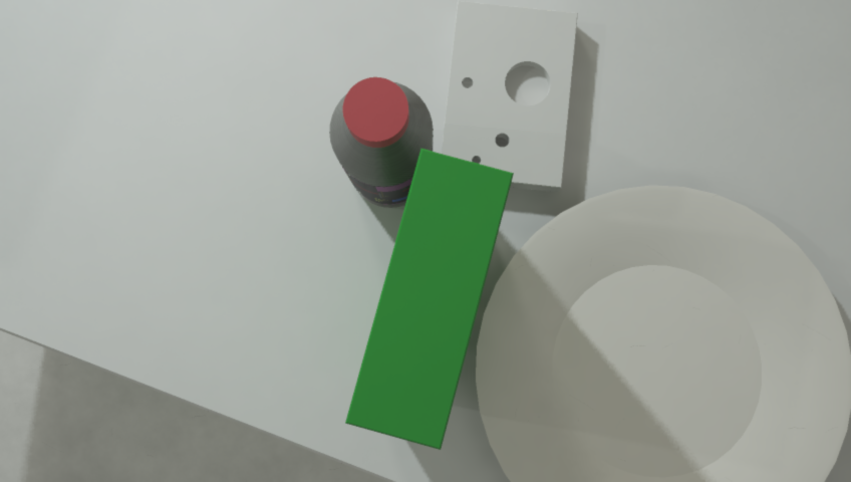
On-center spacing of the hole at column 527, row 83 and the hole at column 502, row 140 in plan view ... 39 millimeters
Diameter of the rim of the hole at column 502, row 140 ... 9 millimeters
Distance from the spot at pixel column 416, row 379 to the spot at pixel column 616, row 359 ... 192 millimeters
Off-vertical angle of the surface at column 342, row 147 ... 27 degrees
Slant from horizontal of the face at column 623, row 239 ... 16 degrees
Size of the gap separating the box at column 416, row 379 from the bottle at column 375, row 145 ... 4 millimeters
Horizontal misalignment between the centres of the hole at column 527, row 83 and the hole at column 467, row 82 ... 37 millimeters
